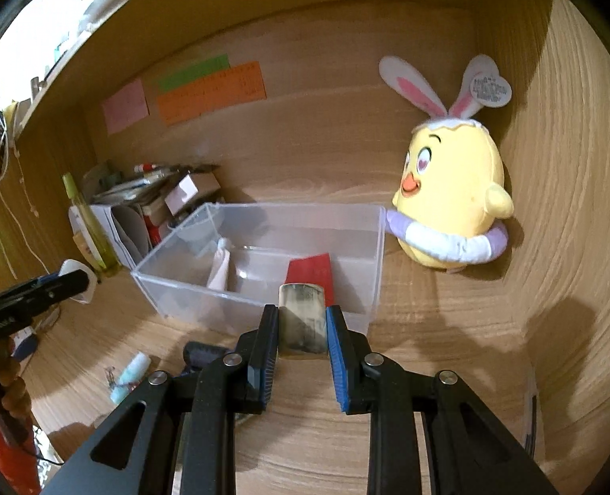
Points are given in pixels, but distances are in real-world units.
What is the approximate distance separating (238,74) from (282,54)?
76 millimetres

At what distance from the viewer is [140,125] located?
36.5 centimetres

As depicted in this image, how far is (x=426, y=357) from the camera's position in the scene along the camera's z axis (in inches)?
7.46

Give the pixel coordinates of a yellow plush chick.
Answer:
[452, 187]

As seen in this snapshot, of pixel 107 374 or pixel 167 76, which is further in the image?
pixel 167 76

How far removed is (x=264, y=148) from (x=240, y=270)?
0.636 ft

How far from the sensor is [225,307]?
7.96 inches

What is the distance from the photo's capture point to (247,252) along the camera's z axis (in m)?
0.362

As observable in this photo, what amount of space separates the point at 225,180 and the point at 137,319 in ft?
0.898

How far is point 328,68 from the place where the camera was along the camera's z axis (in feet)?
0.897

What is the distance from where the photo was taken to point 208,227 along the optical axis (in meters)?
0.354

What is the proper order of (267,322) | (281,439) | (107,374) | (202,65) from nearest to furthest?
(267,322)
(281,439)
(107,374)
(202,65)

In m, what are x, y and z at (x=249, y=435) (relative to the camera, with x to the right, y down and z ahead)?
(-0.044, 0.153, 0.153)

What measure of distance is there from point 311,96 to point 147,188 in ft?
0.936

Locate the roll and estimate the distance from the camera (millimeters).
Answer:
(88, 291), 333 millimeters

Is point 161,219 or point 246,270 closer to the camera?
point 246,270

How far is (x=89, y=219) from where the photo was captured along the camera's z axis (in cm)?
31.2

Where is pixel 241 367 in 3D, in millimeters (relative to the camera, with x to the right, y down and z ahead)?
(-20, 38, 70)

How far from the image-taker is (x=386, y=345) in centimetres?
20.9
